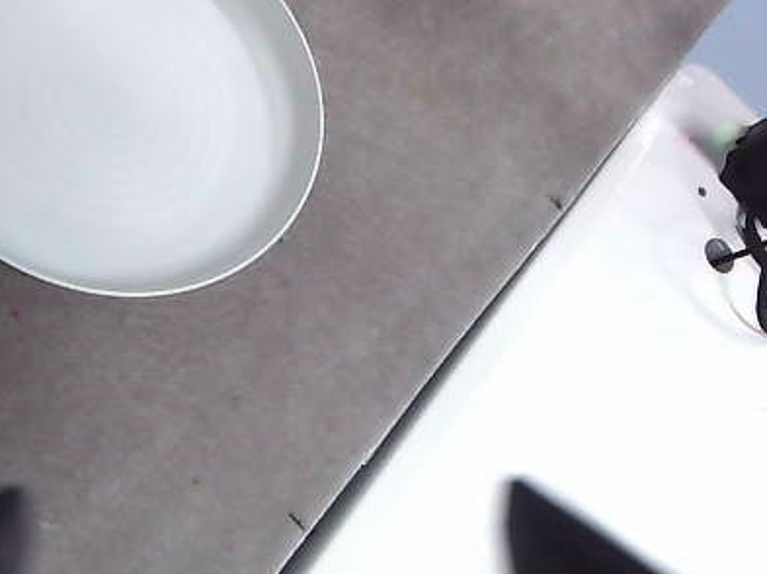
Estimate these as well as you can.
Along the direction of approach, how far does the plate at 98,84 lie ahead of the tips? Use a full sentence.

Depth-wise, along the approach, the plate at 98,84 lies in front of the fingers by 28.4 centimetres.

side-to-side offset of the plate at 98,84 from fingertips
Use a full sentence.

The TCP must translate sideways to align with the plate at 98,84, by 7.3 centimetres to the left.

